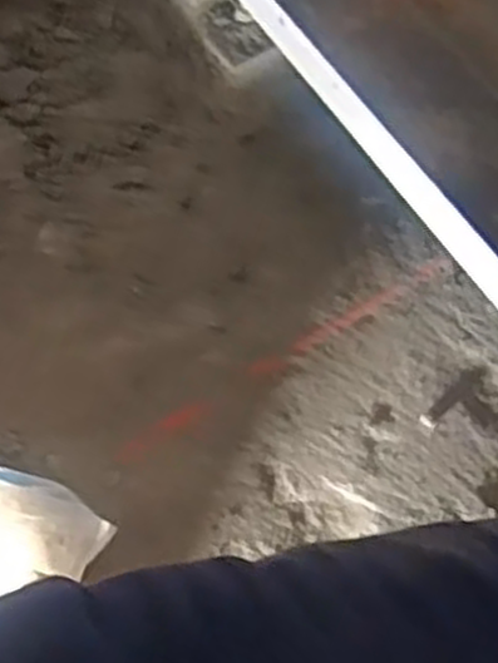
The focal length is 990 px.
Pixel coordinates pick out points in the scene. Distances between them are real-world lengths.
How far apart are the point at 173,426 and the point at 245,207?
0.253 meters

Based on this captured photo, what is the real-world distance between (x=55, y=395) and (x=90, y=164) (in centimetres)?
28.6

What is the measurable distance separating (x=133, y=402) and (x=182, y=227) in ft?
0.681

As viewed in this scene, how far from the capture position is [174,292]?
3.188 feet

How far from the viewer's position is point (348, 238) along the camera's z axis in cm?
97.0

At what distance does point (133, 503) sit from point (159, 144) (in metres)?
0.414

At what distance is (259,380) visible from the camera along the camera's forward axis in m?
0.911

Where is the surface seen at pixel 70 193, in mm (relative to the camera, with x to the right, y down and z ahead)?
(-189, -146, 1052)

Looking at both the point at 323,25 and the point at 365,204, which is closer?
the point at 323,25

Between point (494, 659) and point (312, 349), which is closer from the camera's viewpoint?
point (494, 659)

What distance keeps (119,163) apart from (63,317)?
0.199 metres

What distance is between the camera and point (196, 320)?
3.119ft

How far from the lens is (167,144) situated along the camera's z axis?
42.08 inches

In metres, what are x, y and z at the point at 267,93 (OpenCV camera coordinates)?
(0.018, -0.232, 0.970)

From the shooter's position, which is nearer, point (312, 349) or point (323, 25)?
point (323, 25)

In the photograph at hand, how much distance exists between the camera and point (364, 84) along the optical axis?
758mm

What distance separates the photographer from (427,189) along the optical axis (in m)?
0.727

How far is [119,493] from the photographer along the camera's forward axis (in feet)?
2.795

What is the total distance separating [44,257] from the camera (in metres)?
1.004

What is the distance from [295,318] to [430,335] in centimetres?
12.7

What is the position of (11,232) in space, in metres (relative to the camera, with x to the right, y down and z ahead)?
(-0.244, -0.102, 1.019)

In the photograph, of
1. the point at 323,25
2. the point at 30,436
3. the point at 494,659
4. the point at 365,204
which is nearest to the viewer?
the point at 494,659

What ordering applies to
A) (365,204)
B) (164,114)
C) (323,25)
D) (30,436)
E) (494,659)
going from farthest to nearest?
(164,114) > (365,204) > (30,436) > (323,25) > (494,659)
